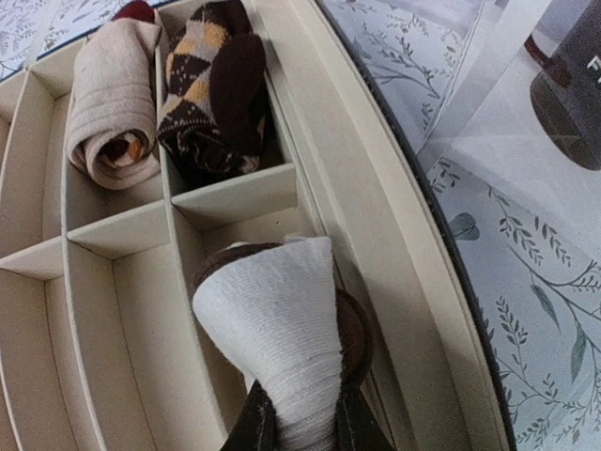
What's the straight distance from the point at 458,149 over to the box at 376,216?
[a] 4.1 cm [b] 7.8 cm [c] 14.9 cm
[b]
Figure out the depth difference between the box at 376,216 and the closer point at 319,332
[a] 3.0 cm [b] 4.5 cm
[a]
camera to the socks at 272,319 distance pls
[a] 4.2 cm [b] 8.5 cm
[b]
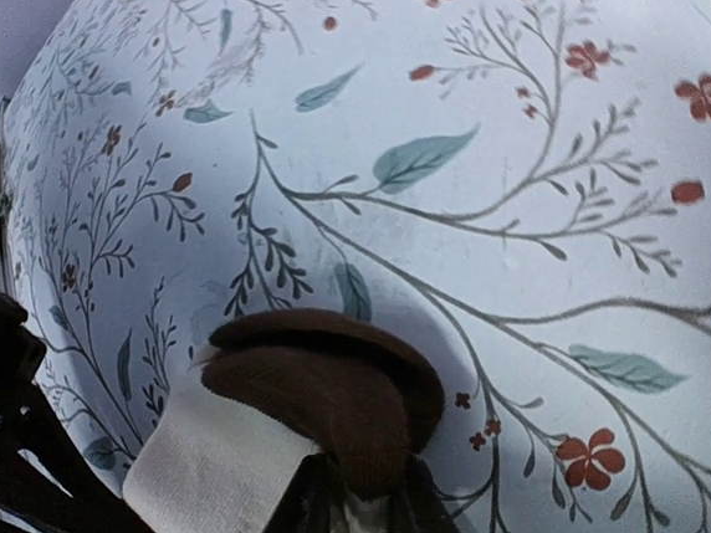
What's the straight distance from the point at 679,168 over to the socks at 327,387?
[a] 18.7 cm [b] 10.0 cm
[b]
camera to the point at 572,501 distance pls
[a] 11.5 cm [b] 7.7 cm [c] 5.2 cm
[b]
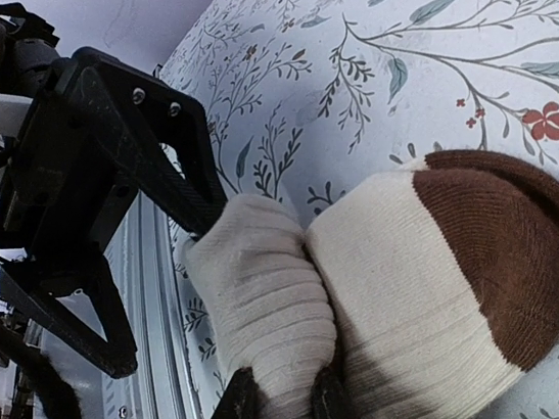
What's the straight distance from the socks at 403,298 over to the point at 306,309?
[a] 0.7 cm [b] 2.7 cm [c] 1.4 cm
[b]
camera to the socks at 403,298 distance pls
[a] 81.4 cm [b] 18.2 cm [c] 8.6 cm [d] 38.5 cm
[c]
